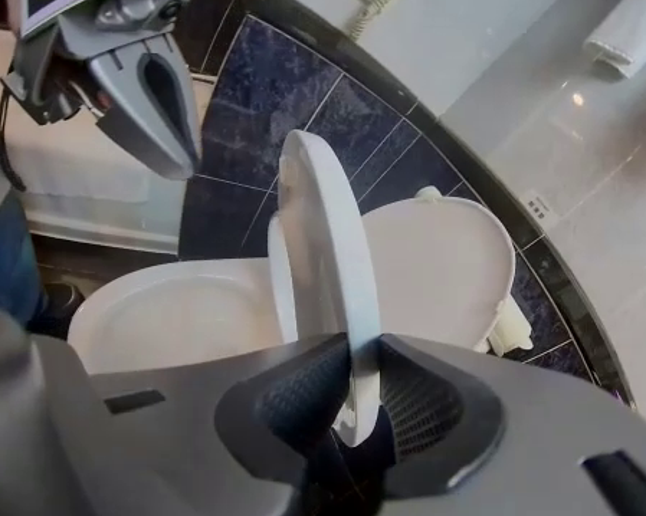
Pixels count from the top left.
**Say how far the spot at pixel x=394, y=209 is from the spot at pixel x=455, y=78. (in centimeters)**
They're about 45.2 cm apart.

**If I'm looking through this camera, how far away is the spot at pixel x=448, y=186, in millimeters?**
About 513 mm.

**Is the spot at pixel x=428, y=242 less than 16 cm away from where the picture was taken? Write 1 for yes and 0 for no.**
0

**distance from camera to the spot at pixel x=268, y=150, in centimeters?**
I'd estimate 53.0 cm.

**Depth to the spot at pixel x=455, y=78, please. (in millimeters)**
Its depth is about 404 mm.

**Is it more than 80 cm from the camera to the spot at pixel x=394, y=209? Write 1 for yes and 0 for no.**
0

